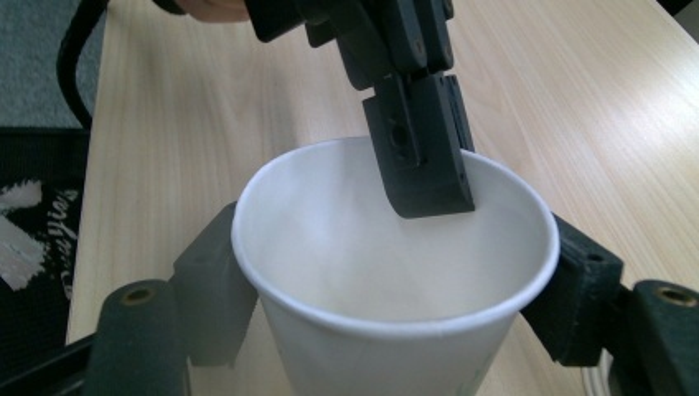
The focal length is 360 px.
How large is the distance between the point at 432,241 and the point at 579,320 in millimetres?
42

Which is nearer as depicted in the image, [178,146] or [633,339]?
[633,339]

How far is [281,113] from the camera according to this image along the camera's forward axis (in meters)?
0.213

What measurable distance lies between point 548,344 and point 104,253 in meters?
0.167

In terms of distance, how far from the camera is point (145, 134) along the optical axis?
185 millimetres

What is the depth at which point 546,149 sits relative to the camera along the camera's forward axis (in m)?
0.256

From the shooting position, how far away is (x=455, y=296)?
0.327ft

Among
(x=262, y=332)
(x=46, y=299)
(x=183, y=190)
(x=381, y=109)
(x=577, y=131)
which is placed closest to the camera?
(x=381, y=109)

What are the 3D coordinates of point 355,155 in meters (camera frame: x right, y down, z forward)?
(0.002, -0.012, 0.103)

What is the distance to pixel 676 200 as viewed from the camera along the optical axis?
0.867 feet

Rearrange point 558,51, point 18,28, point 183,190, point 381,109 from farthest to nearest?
1. point 18,28
2. point 558,51
3. point 183,190
4. point 381,109

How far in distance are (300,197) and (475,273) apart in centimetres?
5.0

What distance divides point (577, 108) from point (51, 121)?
1.169 meters

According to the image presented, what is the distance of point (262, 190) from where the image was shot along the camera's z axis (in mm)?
86

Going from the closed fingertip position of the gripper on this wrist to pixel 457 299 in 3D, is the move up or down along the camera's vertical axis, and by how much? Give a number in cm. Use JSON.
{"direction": "down", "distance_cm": 2.2}

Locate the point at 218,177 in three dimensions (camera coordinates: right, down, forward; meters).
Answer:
(-0.067, -0.010, 0.183)

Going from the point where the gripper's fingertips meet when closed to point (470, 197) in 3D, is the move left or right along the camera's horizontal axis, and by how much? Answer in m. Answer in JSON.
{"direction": "right", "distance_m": 0.022}

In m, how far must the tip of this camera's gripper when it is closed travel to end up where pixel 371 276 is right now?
0.019

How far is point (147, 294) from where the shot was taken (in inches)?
2.56

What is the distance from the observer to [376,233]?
11.2cm

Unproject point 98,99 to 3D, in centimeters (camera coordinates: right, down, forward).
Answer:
(-13.3, -5.2, 18.9)

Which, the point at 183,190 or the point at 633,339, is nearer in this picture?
the point at 633,339

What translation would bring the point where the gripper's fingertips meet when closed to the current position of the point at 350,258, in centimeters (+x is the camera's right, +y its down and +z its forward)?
(-0.8, 1.3, 0.1)

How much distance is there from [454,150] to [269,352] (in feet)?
0.374

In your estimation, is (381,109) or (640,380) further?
(381,109)

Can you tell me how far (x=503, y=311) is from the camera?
59mm

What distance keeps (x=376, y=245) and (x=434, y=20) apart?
0.240 feet
